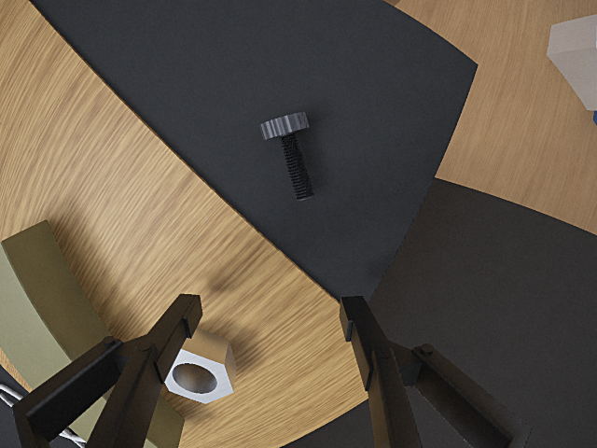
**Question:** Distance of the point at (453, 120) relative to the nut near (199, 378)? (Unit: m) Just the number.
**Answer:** 0.198

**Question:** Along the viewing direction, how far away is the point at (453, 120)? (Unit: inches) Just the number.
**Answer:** 4.8

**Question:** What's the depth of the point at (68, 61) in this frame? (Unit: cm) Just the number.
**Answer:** 9.3

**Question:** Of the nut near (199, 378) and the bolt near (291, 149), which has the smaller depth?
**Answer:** bolt

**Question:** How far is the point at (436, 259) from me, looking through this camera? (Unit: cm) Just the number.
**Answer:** 59.5

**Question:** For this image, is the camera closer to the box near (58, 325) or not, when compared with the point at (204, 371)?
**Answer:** Yes

